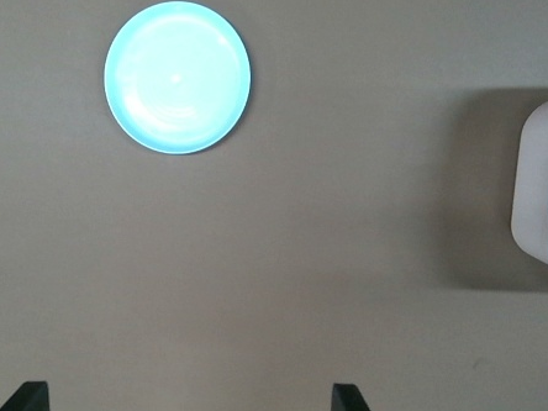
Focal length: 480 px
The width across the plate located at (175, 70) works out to 0.19 m.
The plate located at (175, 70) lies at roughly 0.61 m from the camera.
